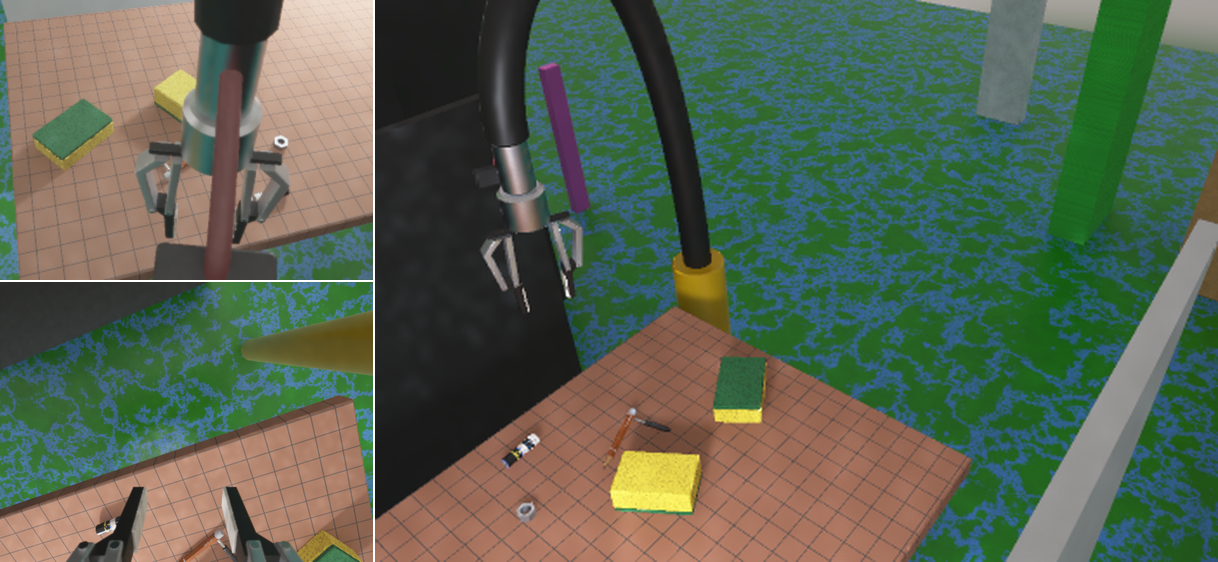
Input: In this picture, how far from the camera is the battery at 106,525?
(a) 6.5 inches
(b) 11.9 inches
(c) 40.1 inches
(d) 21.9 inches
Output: b
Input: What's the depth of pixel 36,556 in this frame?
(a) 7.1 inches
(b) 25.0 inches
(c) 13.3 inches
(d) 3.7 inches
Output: c
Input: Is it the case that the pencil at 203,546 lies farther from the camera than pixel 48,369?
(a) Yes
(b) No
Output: b
